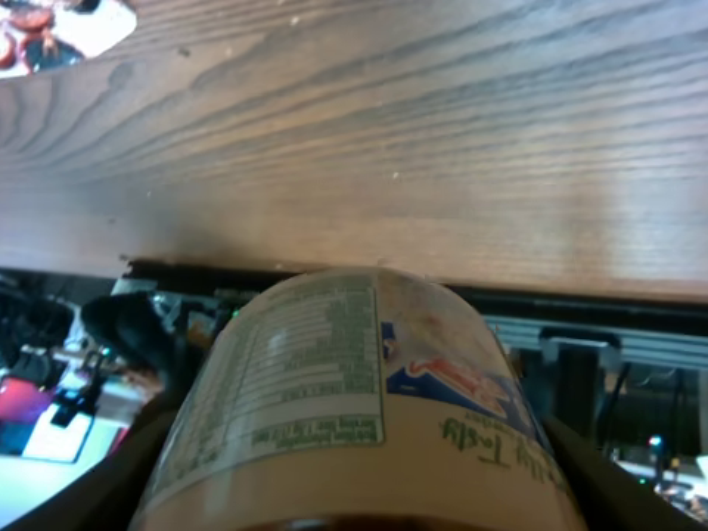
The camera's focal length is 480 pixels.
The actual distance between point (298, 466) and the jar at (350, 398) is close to 12 millimetres.
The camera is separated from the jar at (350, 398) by 69 millimetres.
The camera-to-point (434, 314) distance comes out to 88 millimetres.
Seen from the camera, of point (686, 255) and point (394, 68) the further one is point (686, 255).
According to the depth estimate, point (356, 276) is 95 millimetres from the camera.
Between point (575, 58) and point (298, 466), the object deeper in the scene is point (575, 58).
